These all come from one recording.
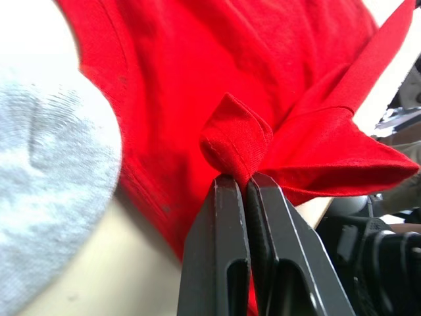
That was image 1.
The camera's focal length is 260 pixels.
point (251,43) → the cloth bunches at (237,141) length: 4.0 inches.
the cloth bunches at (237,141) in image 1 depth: 3.5 inches.
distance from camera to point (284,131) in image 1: 5.8 inches.
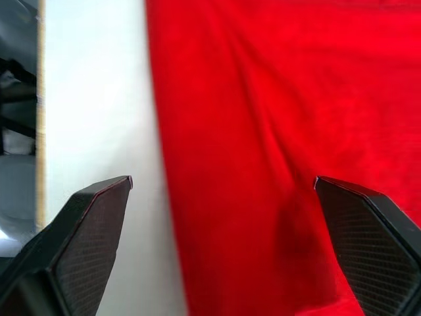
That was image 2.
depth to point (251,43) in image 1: 6.4 inches.
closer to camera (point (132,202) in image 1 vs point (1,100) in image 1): Point (1,100) in image 1.
